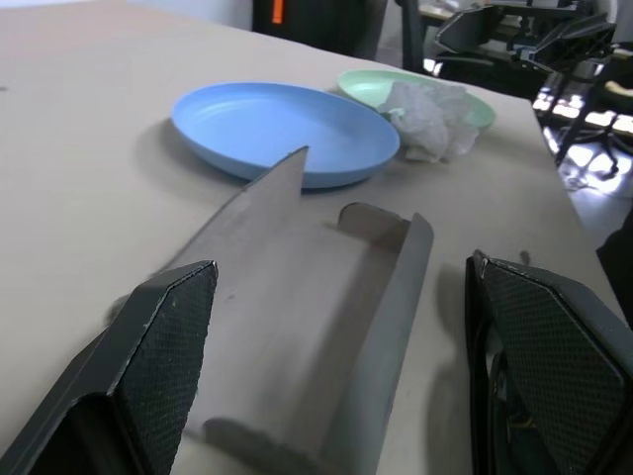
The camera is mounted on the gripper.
Please verify whether the lens is less than 70 centimetres from the spot at pixel (143, 130).
(A) Yes
(B) No
Answer: A
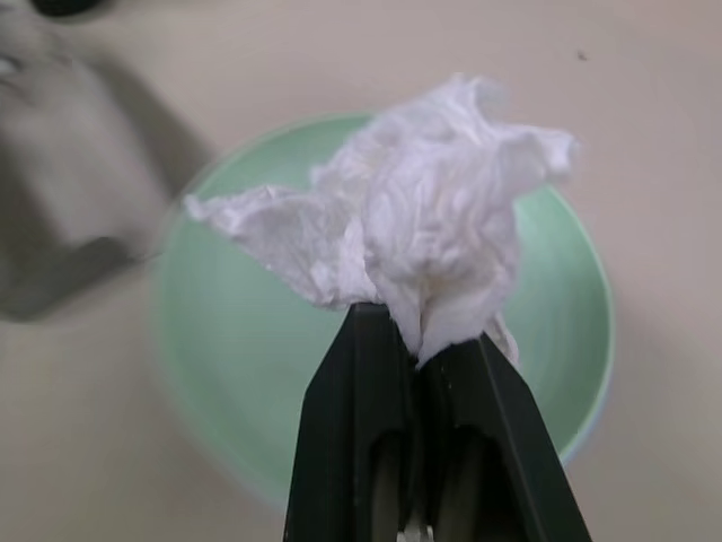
Please verify whether the lens is less than 7.8 centimetres from the spot at pixel (41, 330).
(A) Yes
(B) No
Answer: B
